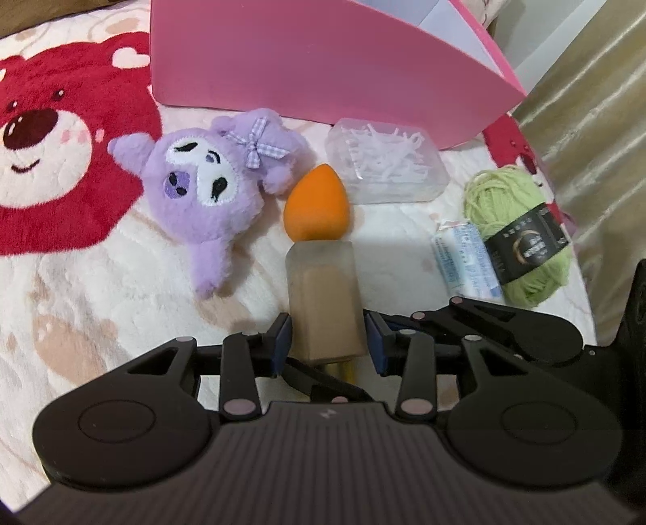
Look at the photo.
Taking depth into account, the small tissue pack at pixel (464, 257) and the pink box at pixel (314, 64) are 171 millimetres apart.
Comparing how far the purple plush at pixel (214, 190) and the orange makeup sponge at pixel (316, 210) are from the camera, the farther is the orange makeup sponge.
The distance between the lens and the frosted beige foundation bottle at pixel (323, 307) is 147 millimetres.
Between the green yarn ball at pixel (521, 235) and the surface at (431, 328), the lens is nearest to the surface at (431, 328).
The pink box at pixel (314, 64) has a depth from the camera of 165 millimetres.
